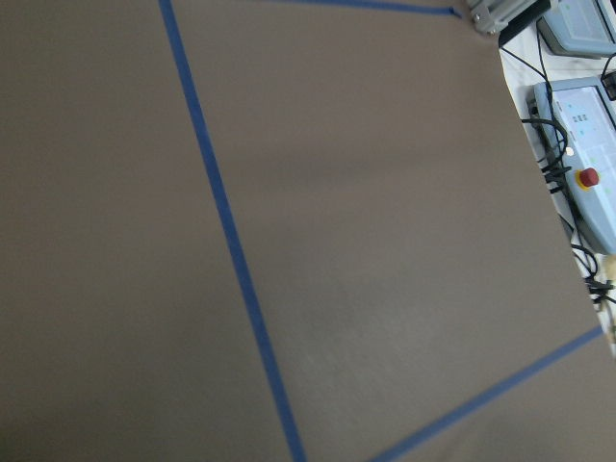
Is pixel (391, 22) further away from the camera than pixel (237, 401)? Answer yes or no.

Yes.

Where along the depth axis is pixel (504, 214), counting from the camera? Use millimetres.

Around 480 millimeters.

I want to know how far pixel (192, 369) is from the camera. Use millimetres.

Around 291 millimeters.

What's the distance from my viewpoint to pixel (306, 400)? Use millimetres.

Around 321 millimeters.

What is the depth value of pixel (87, 219)? Use millimetres.

Around 285 millimeters.

What distance separates pixel (409, 431) from the camera? Use millimetres.

Around 354 millimeters.

Report the point-to-point distance between pixel (306, 400) and pixel (87, 219). Use millimetres.

Around 195 millimeters.

how far is it pixel (391, 22) to pixel (192, 369)
Use millimetres.

Around 397 millimeters.

